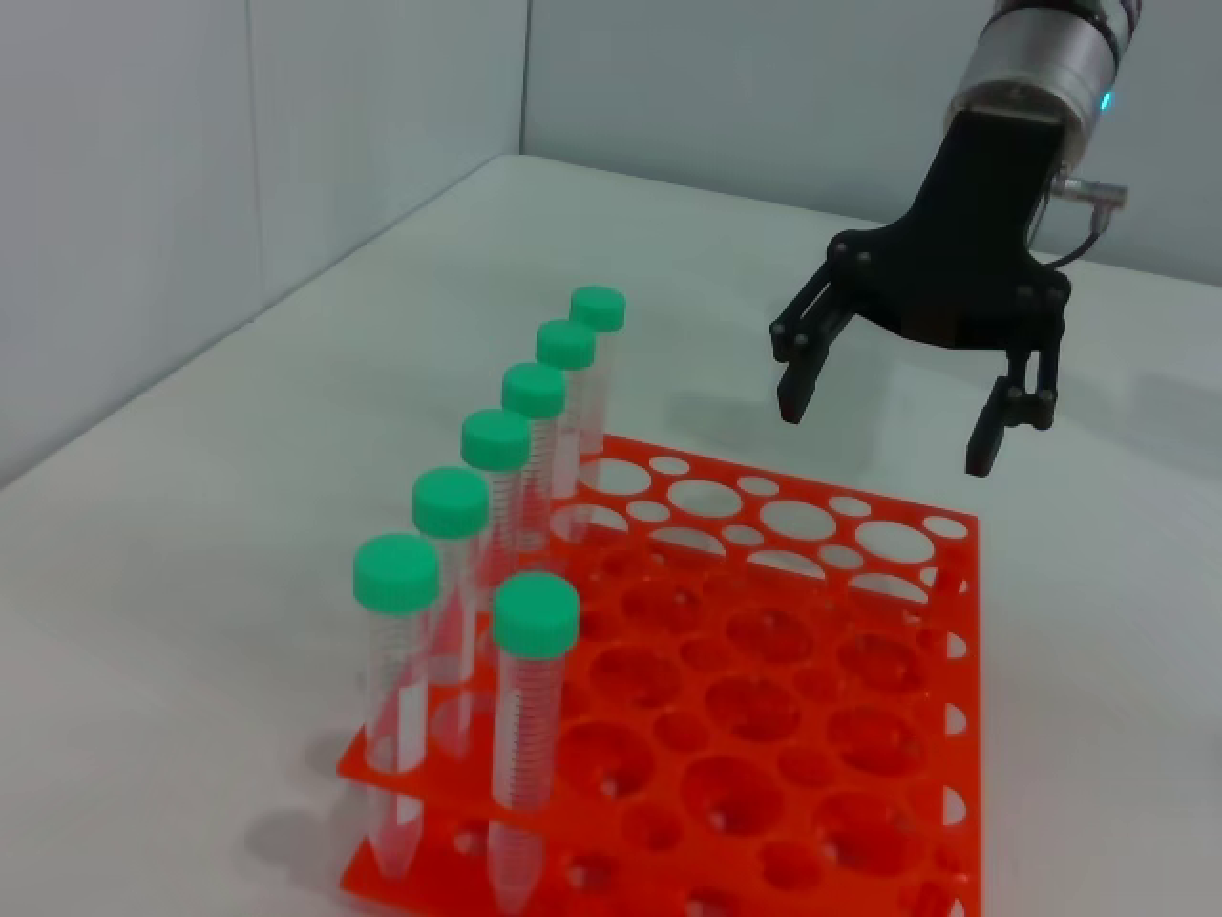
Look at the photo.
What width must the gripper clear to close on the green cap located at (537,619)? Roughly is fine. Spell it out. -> Two centimetres.
